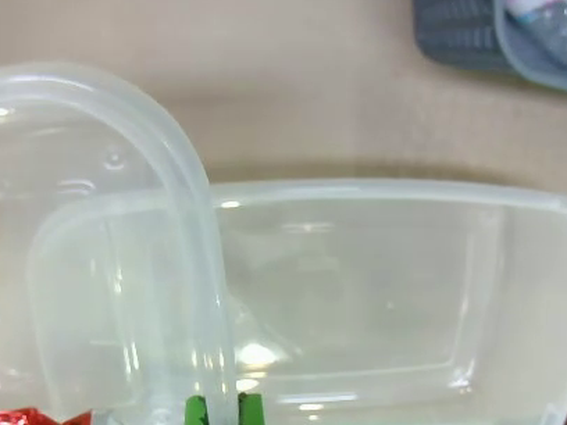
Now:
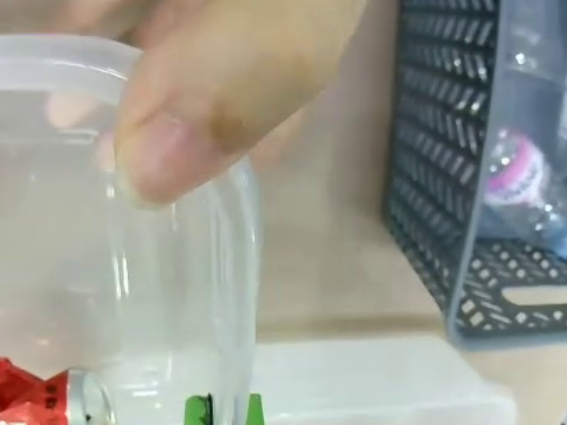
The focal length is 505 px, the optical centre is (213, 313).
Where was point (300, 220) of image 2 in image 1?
[325, 32]
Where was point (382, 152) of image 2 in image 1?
out of view
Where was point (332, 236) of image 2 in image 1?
[362, 54]
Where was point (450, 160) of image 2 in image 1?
out of view
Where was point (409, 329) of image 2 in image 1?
[463, 185]
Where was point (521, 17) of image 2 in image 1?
out of view
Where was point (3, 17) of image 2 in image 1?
out of view
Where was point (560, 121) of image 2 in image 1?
out of view
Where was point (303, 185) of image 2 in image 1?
out of view
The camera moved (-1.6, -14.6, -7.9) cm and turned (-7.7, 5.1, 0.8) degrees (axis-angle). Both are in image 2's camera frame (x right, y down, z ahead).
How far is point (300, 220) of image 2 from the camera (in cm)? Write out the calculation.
Same point in image 1: (325, 32)
Lens distortion: too large to triangulate
Estimated depth ≈ 32.9 cm
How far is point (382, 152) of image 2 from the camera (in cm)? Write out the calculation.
Same point in image 1: out of view, so can't triangulate
Estimated depth ≈ 30.6 cm
